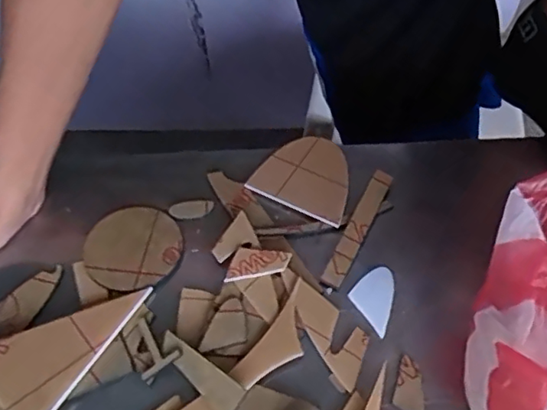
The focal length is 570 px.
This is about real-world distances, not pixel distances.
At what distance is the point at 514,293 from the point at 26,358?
31.1cm

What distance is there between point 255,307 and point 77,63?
0.20m

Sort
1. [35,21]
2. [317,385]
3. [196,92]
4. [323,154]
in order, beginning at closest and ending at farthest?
1. [35,21]
2. [317,385]
3. [323,154]
4. [196,92]

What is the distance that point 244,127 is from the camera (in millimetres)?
1454

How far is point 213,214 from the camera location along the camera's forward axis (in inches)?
17.85

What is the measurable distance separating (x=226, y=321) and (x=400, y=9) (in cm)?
35.2

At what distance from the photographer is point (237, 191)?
0.46 m

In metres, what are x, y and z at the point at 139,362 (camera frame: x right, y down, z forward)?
(-0.089, 0.105, 0.390)

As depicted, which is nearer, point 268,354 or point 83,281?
point 268,354

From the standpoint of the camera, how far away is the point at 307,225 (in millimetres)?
440

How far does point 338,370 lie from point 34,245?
0.25m

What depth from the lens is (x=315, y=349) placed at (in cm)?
39.2

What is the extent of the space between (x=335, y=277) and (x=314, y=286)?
0.055 ft

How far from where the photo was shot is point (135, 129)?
139.9 cm

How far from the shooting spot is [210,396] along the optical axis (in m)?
0.37

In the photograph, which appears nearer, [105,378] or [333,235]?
[105,378]

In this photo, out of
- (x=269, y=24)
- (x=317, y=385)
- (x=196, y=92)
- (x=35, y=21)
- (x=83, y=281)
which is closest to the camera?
(x=35, y=21)

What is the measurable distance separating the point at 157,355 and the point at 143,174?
158 millimetres

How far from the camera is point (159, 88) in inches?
52.78

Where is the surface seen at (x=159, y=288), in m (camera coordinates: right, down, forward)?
(-0.082, 0.061, 0.420)

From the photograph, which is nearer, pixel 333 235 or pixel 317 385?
pixel 317 385

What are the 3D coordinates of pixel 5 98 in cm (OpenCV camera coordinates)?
(-16.5, -6.6, 36.0)

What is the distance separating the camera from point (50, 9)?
32.6 cm
